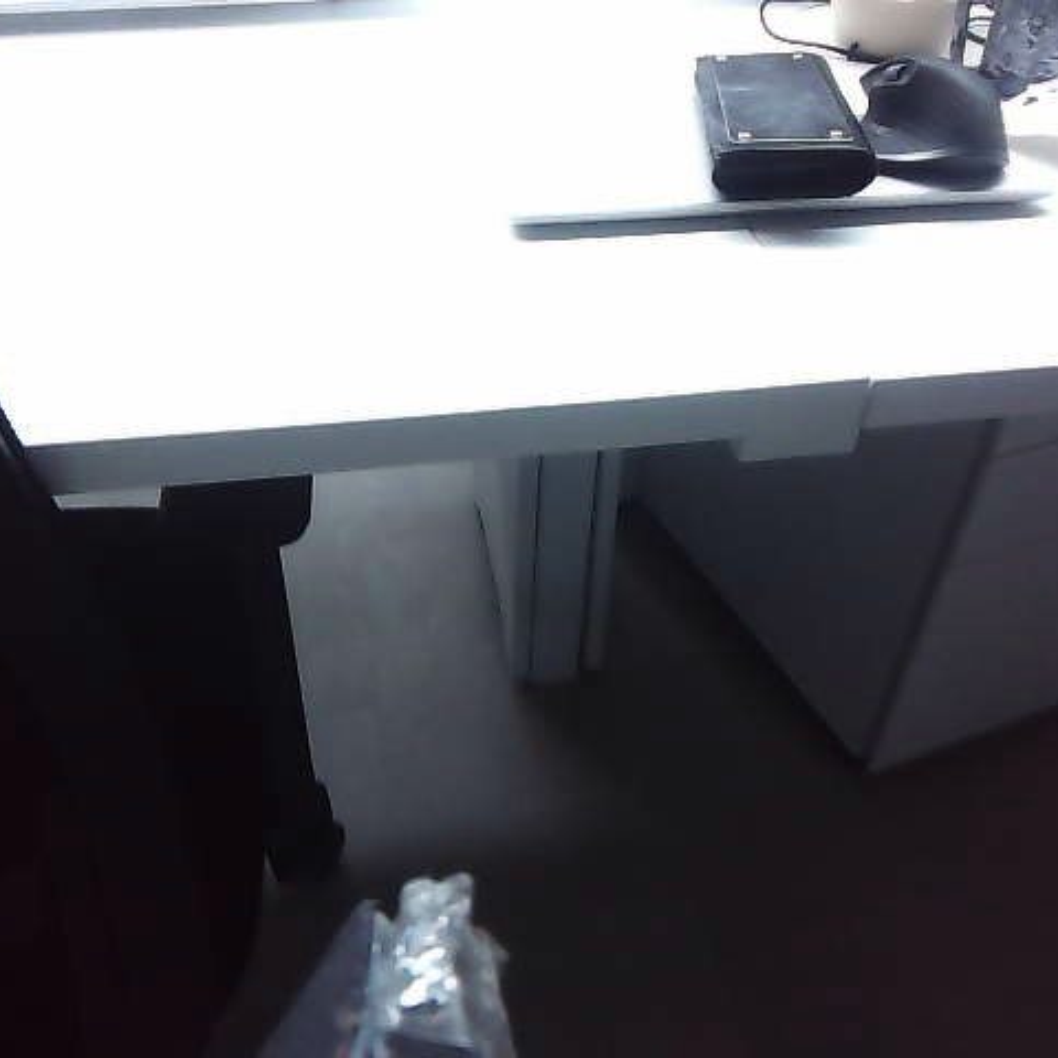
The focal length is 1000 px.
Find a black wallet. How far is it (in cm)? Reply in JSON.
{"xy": [785, 137], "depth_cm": 54.3}
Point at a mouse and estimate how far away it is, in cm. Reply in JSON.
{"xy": [931, 122], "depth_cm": 57.0}
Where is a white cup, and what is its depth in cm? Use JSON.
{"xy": [887, 31], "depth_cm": 80.2}
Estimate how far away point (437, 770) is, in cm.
132.9
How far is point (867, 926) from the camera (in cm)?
113.7
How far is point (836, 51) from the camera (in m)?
0.85
